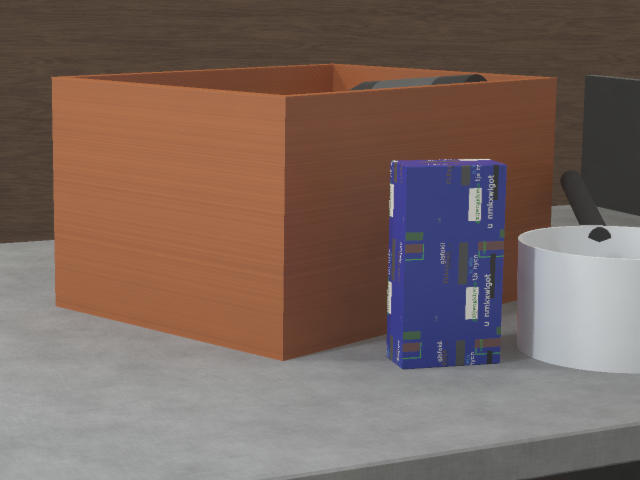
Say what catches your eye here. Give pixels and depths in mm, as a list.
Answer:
- box (445,262): 1219 mm

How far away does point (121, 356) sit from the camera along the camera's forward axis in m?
1.25

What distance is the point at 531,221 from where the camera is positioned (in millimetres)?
1502

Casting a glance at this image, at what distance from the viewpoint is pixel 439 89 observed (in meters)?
1.36

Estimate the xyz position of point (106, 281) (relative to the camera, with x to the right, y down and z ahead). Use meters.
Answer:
(-0.198, 0.038, 1.387)

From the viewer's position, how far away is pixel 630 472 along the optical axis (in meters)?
2.11

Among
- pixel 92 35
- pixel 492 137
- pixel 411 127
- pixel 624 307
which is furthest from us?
pixel 92 35

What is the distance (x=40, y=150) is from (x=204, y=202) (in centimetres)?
311.0

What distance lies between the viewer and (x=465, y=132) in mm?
1399

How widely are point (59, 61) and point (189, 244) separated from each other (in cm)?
307.8

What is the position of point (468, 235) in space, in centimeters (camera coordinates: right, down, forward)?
(12.1, -0.4, 122.1)

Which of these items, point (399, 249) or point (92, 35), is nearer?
point (399, 249)

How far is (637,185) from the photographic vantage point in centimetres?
205.6

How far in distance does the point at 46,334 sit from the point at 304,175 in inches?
11.12

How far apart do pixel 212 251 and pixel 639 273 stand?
360mm

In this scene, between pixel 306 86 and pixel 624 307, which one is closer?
pixel 624 307

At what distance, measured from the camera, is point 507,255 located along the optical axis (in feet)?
4.85

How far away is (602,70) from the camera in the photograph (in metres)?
4.58
